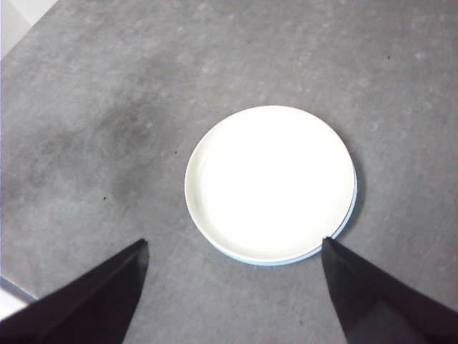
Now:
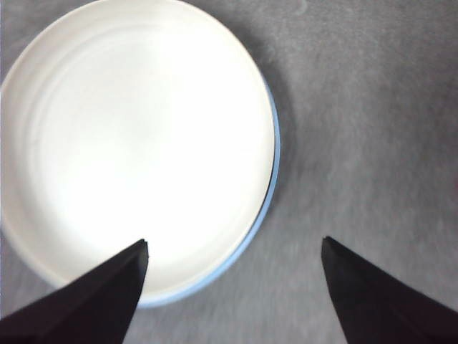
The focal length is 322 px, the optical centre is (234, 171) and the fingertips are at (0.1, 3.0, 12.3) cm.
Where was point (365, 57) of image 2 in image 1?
[411, 158]
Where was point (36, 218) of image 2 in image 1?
[198, 204]
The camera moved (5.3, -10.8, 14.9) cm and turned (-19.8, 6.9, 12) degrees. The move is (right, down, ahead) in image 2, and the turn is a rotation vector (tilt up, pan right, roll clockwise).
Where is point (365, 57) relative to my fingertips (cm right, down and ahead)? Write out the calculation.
Match in image 1: (411, 158)
Lens distortion: small
With the camera's turn undone = (411, 158) rotated by (19.8, -6.9, -12) degrees = (359, 10)
Shift in y = 10 - 57 = -47 px
Pixels from centre = 10 - 171 = -161 px
Depth = (focal length * move down - pixels from centre * move ahead) / shift = (322 * (-10.8) - (-161) * 14.9) / (-47) = (-3477.6 - (-2398.9)) / (-47) = -1078.7 / (-47) = 23.0 cm
Right of the camera ~ 9.3 cm
Down from the camera ~ -8.0 cm
From the fingertips = (right, down, depth) - fingertips = (9.3, -8.0, 23.0) - (0.1, 3.0, 12.3) = (9.2, -11.0, 10.7) cm
Between the fingers? no
